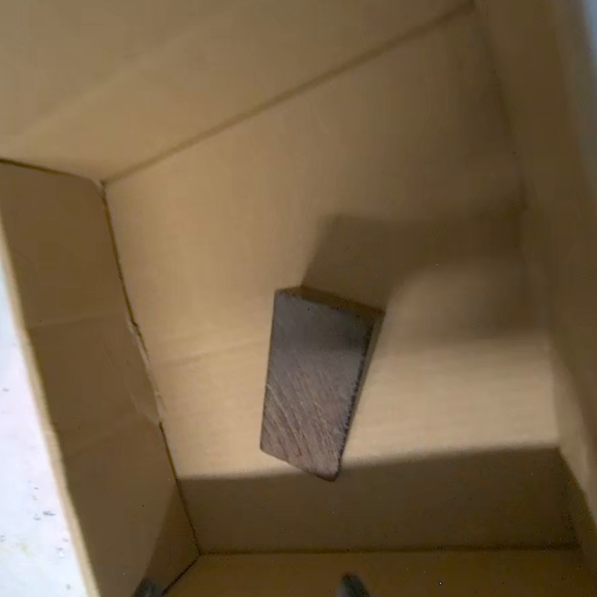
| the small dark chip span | 59 millimetres |
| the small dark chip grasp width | 33 millimetres |
